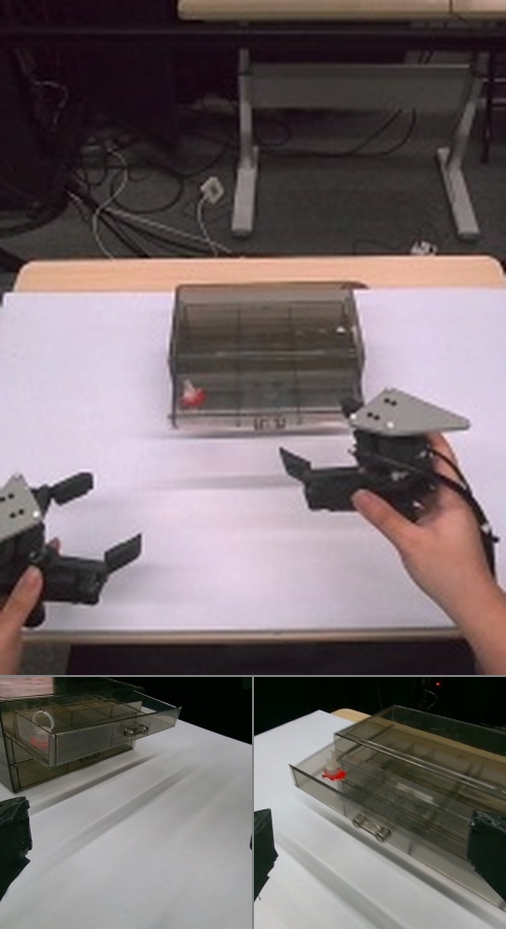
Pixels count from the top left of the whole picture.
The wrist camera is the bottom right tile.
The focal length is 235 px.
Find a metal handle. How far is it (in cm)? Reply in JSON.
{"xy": [370, 828], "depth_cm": 20.1}
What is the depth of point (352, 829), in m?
0.31
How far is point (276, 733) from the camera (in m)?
0.53
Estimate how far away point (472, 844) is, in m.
0.09
